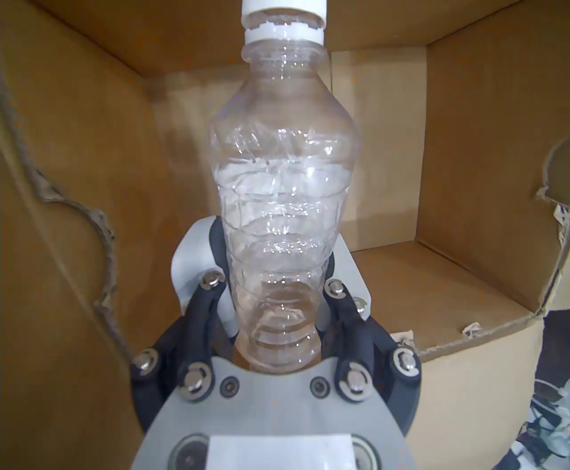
**Question:** So how far is pixel (410, 54) from pixel (371, 155) (millimetres)?
**Answer:** Approx. 117 mm

**Question:** distance from camera to pixel (235, 224) (millimetres)?
**Answer:** Approx. 89 mm

**Question:** What is the depth value of pixel (203, 78) (millimetres)?
**Answer:** Approx. 205 mm

**Question:** What depth would a depth sensor at the camera report for pixel (410, 54) (millimetres)?
**Answer:** Approx. 223 mm

